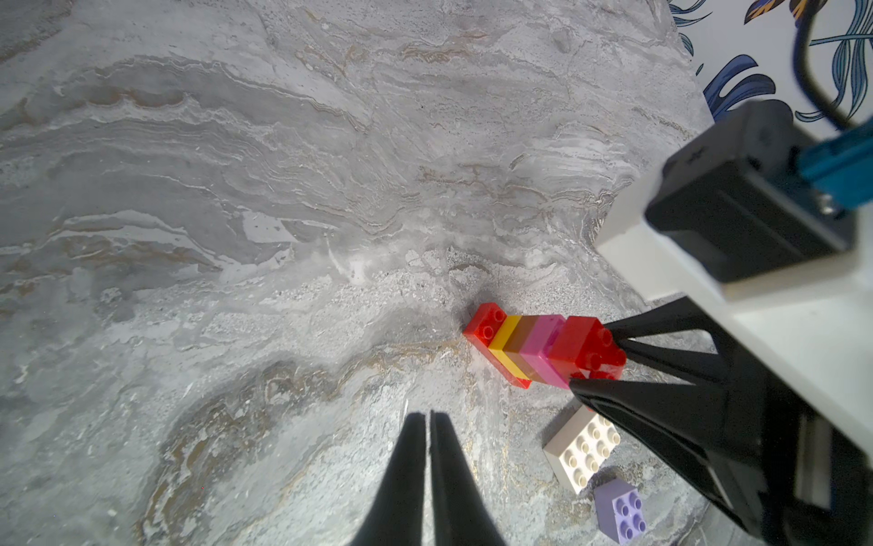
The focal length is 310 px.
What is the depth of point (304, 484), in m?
0.194
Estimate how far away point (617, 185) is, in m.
0.357
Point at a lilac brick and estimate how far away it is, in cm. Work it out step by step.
Position in the image: (616, 497)
Endpoints: (597, 516), (641, 507)
Apparent span = sqrt((641 - 597)^2 + (516 - 507)^2) = 45 px
Actual span: about 3.7 cm
Depth = focal length * actual span / apparent span = 310 * 3.7 / 45 = 25.5 cm
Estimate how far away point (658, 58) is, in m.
0.442
